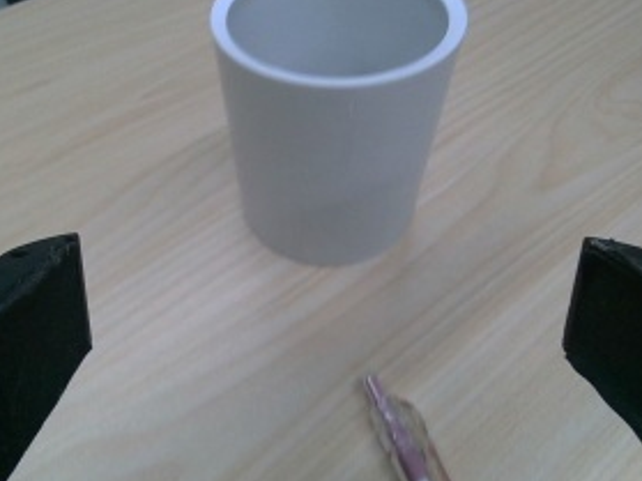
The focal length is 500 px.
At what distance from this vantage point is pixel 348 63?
0.221 meters

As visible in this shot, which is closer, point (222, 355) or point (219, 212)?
point (222, 355)

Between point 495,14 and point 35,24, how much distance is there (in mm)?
323

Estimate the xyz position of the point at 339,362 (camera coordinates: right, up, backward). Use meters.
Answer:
(0.007, -0.047, -0.193)

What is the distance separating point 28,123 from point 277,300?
7.37 inches

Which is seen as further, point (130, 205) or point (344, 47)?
point (130, 205)

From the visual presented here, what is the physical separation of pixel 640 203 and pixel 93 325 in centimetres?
25.4

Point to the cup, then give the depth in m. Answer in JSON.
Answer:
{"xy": [334, 113], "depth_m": 0.151}

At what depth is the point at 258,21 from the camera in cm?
19.1

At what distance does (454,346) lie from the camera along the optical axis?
0.653 ft

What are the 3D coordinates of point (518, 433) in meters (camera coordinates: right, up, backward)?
(0.068, -0.067, -0.181)

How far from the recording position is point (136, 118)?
0.901ft

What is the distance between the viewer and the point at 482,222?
237mm

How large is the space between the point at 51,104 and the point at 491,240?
254 millimetres

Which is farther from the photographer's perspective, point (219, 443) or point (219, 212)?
point (219, 212)

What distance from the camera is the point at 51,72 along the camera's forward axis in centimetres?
30.0

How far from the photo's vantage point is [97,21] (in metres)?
0.336

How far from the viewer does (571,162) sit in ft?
0.860
